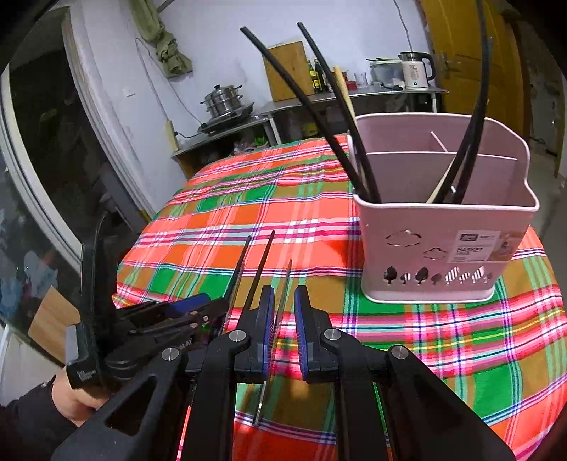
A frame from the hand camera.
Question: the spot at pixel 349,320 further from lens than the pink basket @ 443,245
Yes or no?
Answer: yes

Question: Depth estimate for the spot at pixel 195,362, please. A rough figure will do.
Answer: 6cm

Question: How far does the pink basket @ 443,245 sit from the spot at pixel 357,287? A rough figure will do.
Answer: 10cm

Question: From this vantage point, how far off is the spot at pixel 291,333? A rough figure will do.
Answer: 19cm

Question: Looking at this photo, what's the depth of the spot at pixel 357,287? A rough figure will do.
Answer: 20cm

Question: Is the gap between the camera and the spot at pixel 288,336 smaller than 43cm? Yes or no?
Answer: yes

